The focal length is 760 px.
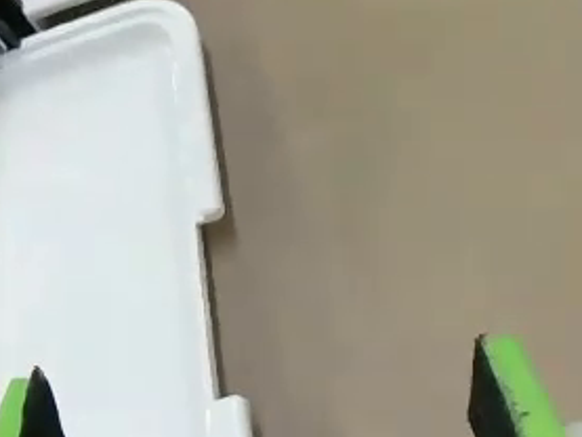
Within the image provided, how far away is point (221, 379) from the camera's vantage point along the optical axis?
0.38 m

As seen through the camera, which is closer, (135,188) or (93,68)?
(135,188)

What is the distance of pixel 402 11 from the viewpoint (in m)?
0.47

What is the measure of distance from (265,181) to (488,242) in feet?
0.43

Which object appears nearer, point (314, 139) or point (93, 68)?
point (314, 139)

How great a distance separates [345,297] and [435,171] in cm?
8.6

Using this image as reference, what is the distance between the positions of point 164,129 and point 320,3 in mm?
134

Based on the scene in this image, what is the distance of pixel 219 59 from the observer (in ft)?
1.58

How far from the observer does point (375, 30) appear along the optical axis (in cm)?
46.5

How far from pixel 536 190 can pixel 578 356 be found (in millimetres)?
92

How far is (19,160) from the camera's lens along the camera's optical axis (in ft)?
1.54

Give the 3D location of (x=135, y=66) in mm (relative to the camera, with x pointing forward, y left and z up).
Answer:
(481, 101, 99)

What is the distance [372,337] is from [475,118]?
0.14 meters

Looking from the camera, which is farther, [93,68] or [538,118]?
[93,68]

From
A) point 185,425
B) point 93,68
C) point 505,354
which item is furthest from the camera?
point 93,68

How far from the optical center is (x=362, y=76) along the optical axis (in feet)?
1.48

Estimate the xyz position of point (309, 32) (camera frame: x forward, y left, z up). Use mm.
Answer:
(476, -13, 118)

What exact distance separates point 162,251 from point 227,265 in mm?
37

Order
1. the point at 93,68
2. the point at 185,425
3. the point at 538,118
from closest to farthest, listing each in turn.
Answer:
1. the point at 185,425
2. the point at 538,118
3. the point at 93,68

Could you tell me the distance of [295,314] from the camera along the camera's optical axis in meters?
0.39

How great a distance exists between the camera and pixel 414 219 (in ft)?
1.31

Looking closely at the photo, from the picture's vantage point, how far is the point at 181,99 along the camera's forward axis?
0.44 metres

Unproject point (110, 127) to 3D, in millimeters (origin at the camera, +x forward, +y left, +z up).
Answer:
(464, 113, 57)
